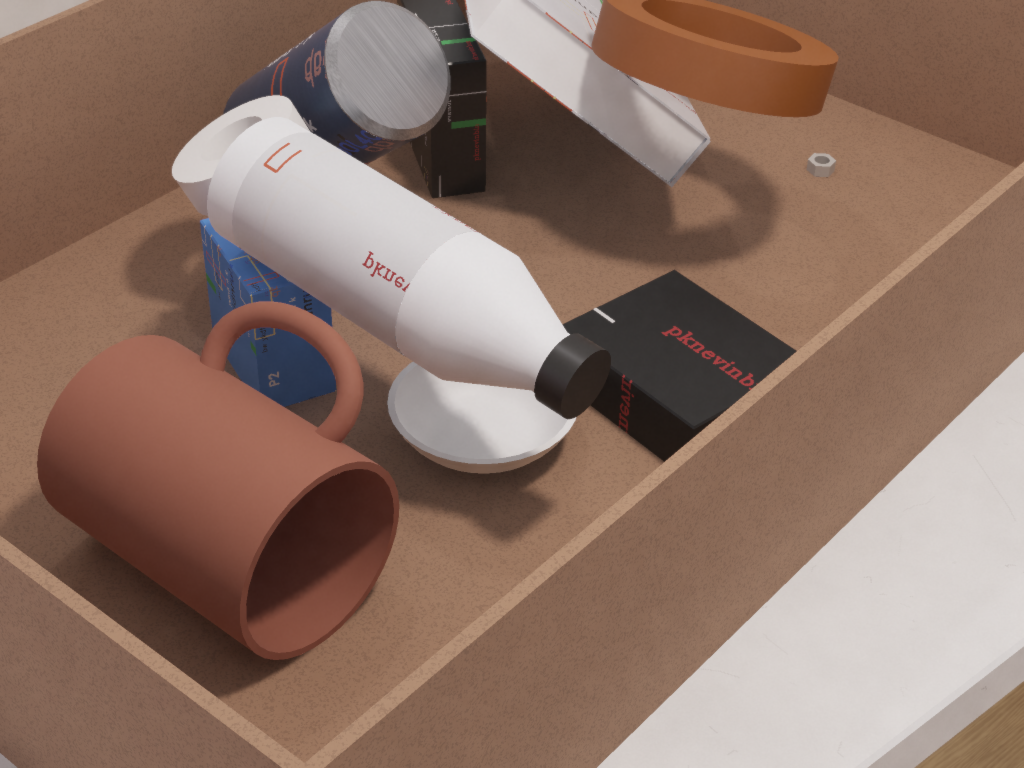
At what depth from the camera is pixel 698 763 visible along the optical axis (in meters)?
0.622

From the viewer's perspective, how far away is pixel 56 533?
0.704 metres

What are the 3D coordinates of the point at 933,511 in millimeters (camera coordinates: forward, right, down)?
(727, 175, 53)

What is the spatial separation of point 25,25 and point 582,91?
552 millimetres

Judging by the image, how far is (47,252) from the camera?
85.3cm

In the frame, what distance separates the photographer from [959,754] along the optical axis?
5.693 ft

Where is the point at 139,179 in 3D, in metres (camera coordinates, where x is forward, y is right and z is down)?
(0.880, -0.188, -0.103)

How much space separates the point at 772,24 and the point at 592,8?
119 mm

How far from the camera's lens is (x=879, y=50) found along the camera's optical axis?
0.954 m

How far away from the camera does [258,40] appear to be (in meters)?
0.904

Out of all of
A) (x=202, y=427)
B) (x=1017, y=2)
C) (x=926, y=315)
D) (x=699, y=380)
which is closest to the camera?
(x=202, y=427)

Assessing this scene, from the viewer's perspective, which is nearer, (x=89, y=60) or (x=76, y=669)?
(x=76, y=669)

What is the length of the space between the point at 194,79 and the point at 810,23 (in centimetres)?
34.4

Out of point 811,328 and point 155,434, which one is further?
point 811,328

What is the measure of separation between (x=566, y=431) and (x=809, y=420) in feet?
0.403

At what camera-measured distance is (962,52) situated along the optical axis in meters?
0.920

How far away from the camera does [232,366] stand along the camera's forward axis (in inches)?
31.03
